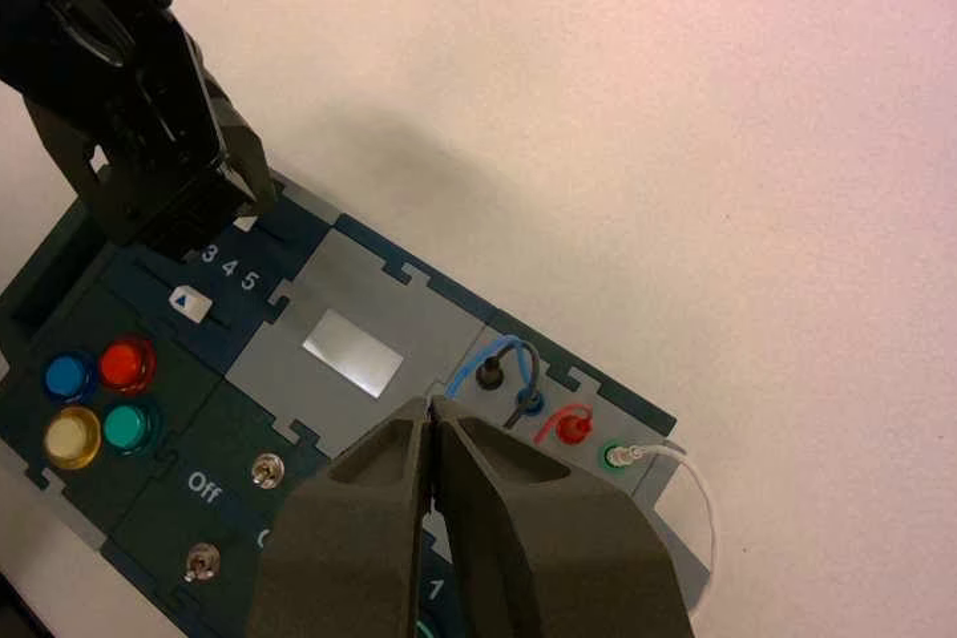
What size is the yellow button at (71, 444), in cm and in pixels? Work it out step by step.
Actual size ≈ 3.2 cm
Edge pixels: (71, 406), (71, 468)
Size in the image = 468 - 406 = 62 px
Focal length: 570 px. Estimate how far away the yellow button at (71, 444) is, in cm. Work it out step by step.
Depth = focal length * actual size / size in the image = 570 * 3.2 / 62 = 29.4 cm
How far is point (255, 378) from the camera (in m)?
0.294
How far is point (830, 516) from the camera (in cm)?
31.6
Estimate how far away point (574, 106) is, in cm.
39.6
